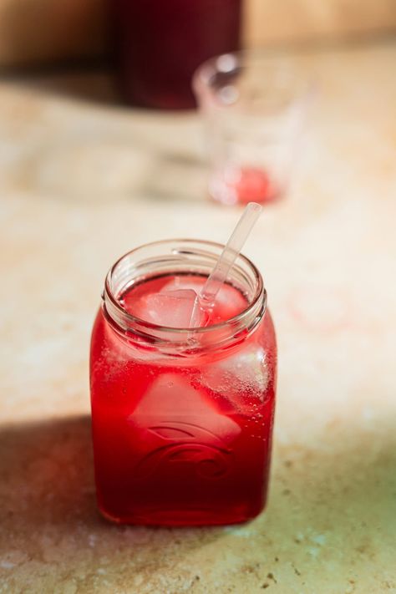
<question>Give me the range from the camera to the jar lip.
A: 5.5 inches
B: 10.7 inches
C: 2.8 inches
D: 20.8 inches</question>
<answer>D</answer>
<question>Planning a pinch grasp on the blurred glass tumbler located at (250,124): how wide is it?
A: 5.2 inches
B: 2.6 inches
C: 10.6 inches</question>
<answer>B</answer>
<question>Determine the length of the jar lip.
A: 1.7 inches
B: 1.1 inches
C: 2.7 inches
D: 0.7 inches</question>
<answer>C</answer>
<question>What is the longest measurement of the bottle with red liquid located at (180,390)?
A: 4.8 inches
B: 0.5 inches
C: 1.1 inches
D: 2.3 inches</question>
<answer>A</answer>
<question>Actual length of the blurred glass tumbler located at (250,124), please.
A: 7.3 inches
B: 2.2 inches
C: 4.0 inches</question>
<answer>C</answer>
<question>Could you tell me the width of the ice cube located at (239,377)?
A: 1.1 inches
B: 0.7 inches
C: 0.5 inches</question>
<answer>A</answer>
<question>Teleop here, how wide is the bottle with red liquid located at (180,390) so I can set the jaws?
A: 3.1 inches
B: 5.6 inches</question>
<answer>A</answer>
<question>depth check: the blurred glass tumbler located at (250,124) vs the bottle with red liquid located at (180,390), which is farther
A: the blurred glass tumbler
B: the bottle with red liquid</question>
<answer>A</answer>
